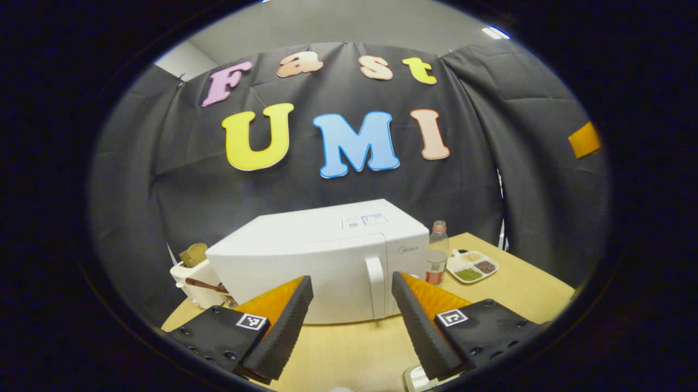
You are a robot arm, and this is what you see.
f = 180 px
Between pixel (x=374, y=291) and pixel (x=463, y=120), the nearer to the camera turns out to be pixel (x=374, y=291).
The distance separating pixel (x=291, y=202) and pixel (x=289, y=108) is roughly 51.7 cm.
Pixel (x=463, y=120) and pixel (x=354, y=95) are 69.7 cm apart.
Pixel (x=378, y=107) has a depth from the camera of 77.7 cm.
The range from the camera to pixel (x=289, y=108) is 69.9 cm.
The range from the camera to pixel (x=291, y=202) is 73.3 cm.
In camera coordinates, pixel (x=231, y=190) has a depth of 65.8 cm.
